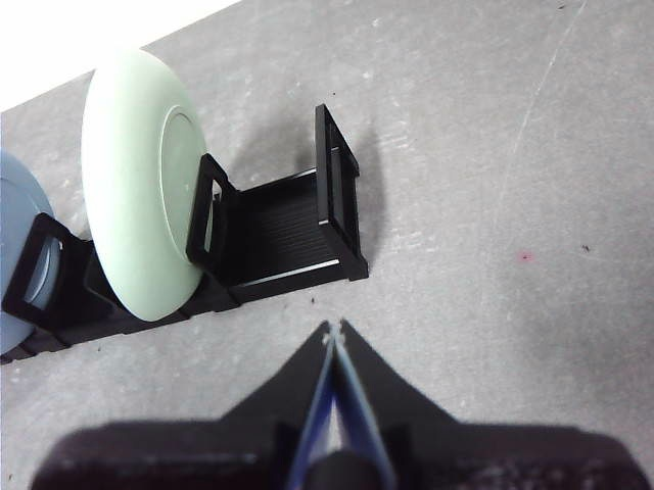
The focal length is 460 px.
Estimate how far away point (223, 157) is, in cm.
50.8
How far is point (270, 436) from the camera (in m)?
0.055
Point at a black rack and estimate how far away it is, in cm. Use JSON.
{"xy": [284, 234], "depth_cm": 40.6}
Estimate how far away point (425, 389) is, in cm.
29.5
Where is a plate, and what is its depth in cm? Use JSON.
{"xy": [144, 145], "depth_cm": 27.5}
